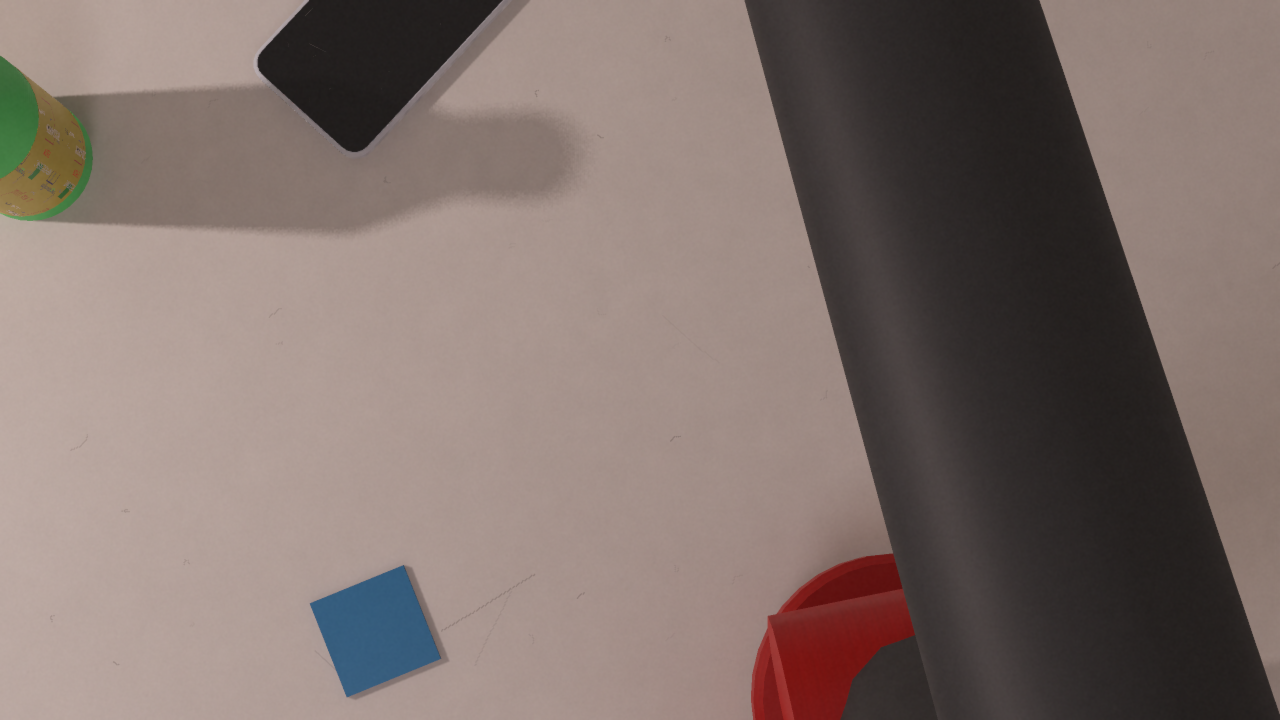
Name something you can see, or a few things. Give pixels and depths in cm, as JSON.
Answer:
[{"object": "tile", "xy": [375, 631], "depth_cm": 111.8}]

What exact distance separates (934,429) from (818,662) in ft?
1.391

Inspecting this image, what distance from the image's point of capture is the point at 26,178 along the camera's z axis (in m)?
1.057

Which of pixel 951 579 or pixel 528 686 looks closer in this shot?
pixel 951 579

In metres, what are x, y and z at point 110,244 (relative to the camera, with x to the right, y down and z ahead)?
(-0.244, -0.053, 1.136)

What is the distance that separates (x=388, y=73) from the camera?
1134 mm

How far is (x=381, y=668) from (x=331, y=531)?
0.066 meters

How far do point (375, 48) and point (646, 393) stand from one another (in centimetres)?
20.2

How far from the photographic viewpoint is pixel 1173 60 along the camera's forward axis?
114.3 centimetres

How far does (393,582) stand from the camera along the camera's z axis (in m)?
1.120

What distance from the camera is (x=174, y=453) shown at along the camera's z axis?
3.700ft

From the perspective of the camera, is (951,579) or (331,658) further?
(331,658)

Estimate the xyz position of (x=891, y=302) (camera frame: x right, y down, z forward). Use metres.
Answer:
(0.059, -0.014, 0.583)

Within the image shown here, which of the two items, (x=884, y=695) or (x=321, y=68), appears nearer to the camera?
(x=884, y=695)

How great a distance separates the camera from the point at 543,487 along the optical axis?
112.6 cm

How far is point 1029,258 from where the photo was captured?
574 mm

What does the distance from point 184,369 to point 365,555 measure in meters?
0.119

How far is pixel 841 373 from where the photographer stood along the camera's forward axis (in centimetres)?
113.1
